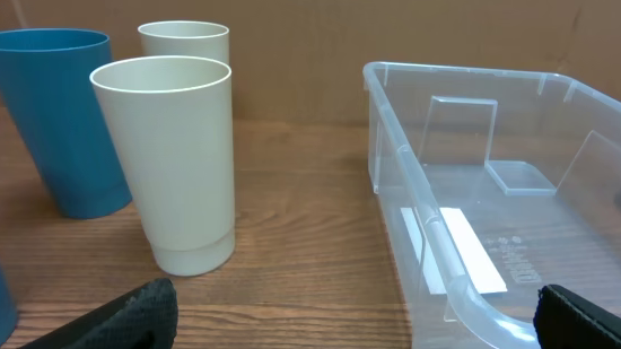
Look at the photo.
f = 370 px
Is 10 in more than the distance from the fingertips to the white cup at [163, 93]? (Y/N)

Y

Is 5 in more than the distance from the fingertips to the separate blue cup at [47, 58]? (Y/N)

N

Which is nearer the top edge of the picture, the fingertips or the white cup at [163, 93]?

the white cup at [163, 93]

